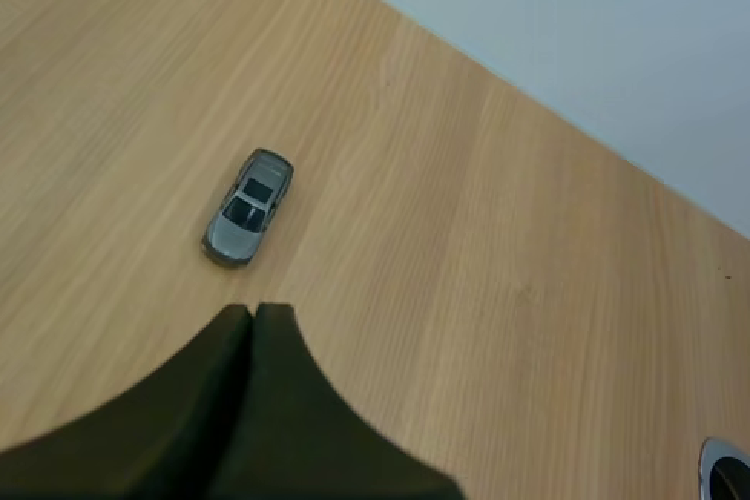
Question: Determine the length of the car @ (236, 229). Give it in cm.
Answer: approx. 6.5 cm

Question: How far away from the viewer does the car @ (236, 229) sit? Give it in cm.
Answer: approx. 29.2 cm

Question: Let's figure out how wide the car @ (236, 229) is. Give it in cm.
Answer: approx. 2.6 cm

